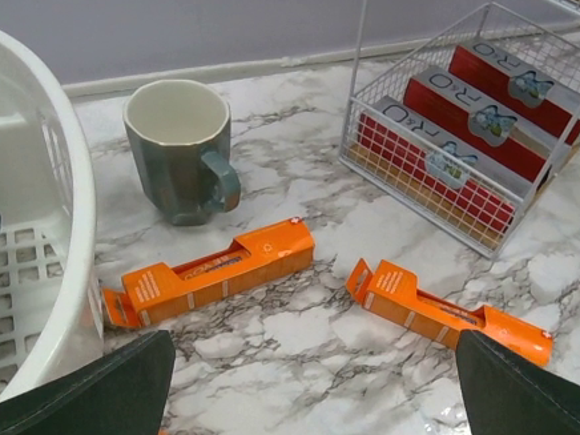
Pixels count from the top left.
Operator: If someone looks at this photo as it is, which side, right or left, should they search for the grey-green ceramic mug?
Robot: Left.
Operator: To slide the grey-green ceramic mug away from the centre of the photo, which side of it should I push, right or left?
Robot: Right.
